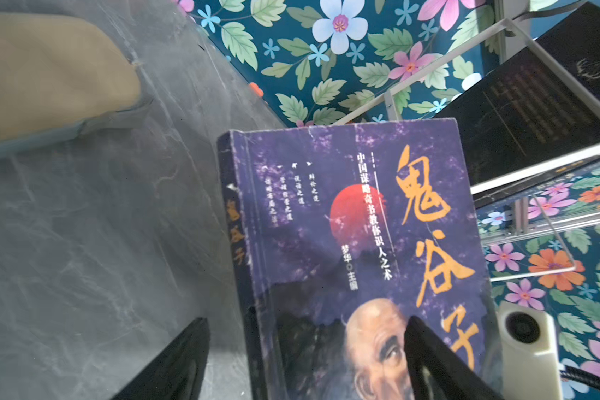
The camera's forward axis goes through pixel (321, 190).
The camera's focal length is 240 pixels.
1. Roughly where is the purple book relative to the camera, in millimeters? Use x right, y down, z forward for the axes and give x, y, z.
(25, 22, 128)
